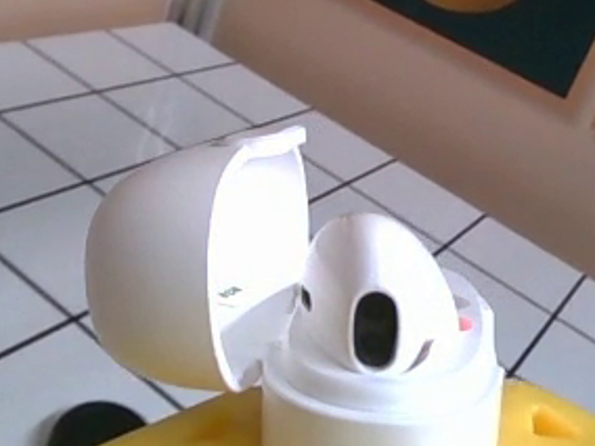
Please say whether the white earbud appears left or right of the lid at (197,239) in the photo.
Right.
Considering the gripper fingers open to 3 centimetres, is the white earbud too wide to fit between them?
No.
